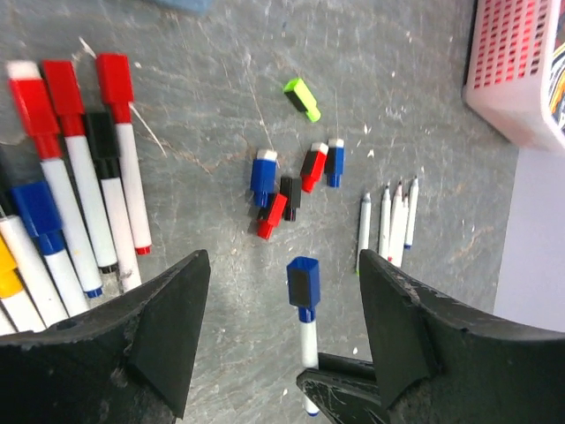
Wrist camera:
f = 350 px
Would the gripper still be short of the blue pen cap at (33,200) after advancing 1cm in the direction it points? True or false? True
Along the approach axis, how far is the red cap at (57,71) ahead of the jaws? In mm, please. 66mm
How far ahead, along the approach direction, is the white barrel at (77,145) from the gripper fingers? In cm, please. 4.9cm
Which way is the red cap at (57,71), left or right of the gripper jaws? Left
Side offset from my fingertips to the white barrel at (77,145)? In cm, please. 9.8cm left
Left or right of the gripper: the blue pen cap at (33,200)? Left
